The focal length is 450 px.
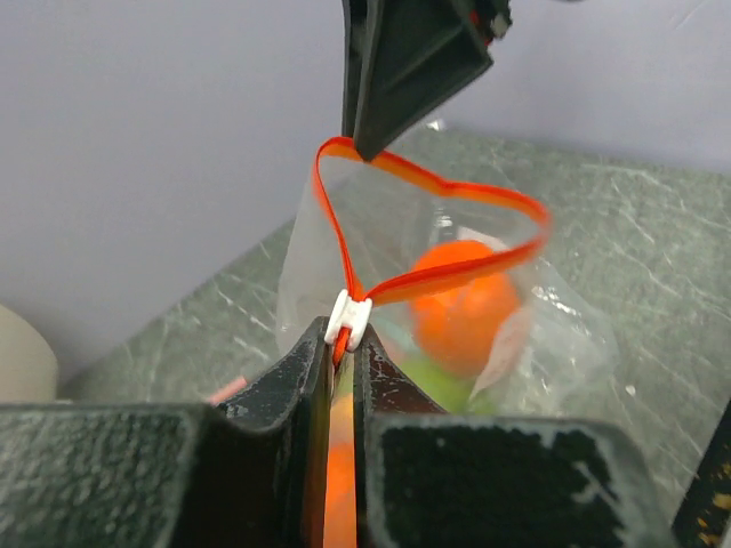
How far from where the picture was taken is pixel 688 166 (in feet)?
2.40

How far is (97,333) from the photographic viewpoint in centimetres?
68.7

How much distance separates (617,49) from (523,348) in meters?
0.52

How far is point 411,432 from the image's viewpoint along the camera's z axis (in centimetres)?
3.6

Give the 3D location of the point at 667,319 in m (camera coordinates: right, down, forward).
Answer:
(0.343, 0.048, 0.500)

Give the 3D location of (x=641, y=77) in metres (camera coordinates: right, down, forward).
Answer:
(0.437, -0.316, 0.698)

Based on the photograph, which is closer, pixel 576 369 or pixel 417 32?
pixel 417 32

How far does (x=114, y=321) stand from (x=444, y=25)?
0.68 m

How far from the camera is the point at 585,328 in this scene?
0.52m

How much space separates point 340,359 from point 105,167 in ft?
2.06

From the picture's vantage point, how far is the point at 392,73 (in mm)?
227

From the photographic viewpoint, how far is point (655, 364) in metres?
0.47

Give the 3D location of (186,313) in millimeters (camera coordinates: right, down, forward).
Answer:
(-291, 59, 730)

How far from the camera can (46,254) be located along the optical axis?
600 millimetres

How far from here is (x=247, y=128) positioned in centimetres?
73.7

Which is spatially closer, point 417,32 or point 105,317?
point 417,32

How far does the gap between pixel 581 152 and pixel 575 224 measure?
212mm

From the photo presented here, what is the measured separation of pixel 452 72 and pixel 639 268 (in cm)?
46.5

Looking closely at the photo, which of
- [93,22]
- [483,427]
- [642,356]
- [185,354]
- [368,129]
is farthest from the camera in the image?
[185,354]

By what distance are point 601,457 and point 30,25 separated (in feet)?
2.26

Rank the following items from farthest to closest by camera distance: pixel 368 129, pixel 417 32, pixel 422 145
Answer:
pixel 422 145 > pixel 368 129 > pixel 417 32

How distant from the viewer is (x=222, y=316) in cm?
70.0

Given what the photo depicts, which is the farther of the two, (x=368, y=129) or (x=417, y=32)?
(x=368, y=129)
